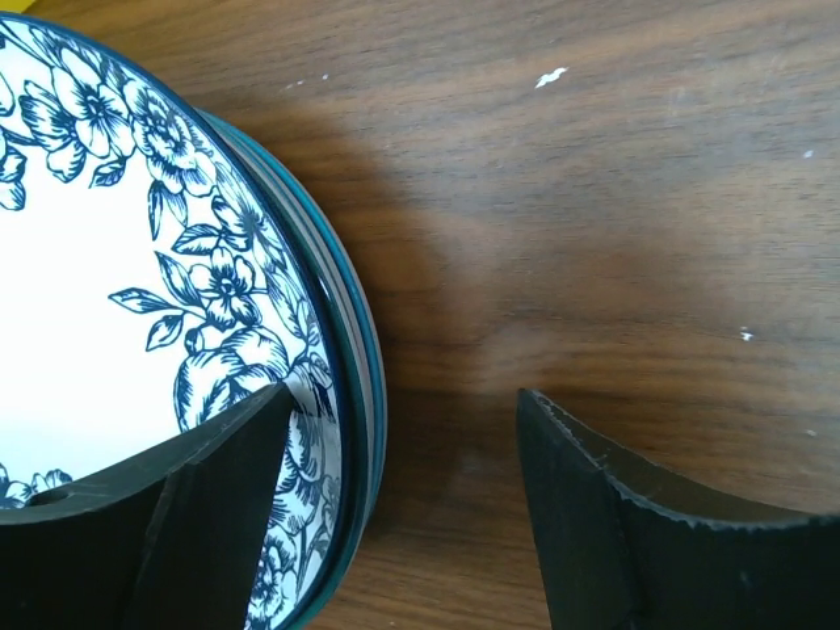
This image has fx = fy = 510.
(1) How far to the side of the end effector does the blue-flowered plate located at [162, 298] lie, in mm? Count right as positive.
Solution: -73
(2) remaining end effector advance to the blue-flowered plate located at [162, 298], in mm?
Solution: 29
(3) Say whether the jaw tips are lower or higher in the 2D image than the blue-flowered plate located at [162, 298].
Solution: lower
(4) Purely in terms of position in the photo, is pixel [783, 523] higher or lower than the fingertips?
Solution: lower
